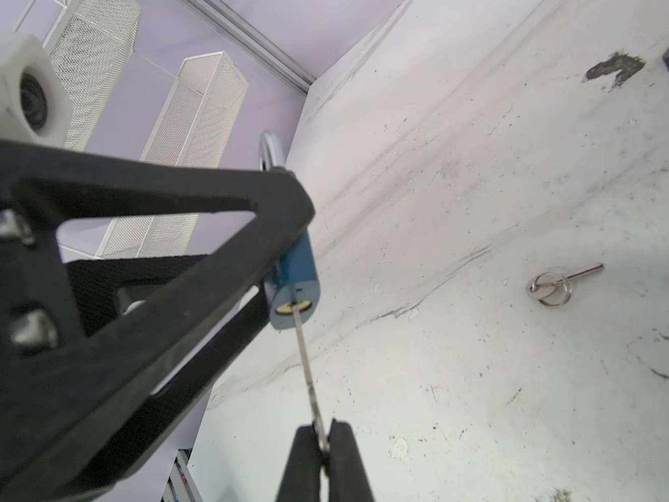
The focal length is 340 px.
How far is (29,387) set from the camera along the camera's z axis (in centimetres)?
4.9

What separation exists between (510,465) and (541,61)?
27.1cm

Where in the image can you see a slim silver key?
(305,363)

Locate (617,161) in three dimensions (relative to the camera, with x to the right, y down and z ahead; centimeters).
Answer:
(16.5, -4.9, 20.5)

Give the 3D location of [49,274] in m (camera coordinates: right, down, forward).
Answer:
(-0.056, 0.004, 0.064)

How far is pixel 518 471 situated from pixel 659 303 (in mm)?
106

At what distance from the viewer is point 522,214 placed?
0.786ft

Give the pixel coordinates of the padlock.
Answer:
(297, 273)

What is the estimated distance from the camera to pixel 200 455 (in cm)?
51.1

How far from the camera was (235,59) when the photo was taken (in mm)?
672

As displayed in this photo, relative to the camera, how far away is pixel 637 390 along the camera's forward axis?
16.5 cm

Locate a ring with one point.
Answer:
[550,287]

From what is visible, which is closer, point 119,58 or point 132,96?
point 119,58

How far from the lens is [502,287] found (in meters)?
0.232

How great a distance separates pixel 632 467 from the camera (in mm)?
157

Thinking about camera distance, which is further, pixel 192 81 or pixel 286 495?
pixel 192 81

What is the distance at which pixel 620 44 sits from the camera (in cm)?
22.8

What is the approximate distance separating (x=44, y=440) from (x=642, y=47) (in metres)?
0.321

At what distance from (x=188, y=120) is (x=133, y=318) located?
60.4 cm

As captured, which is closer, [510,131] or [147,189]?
[147,189]
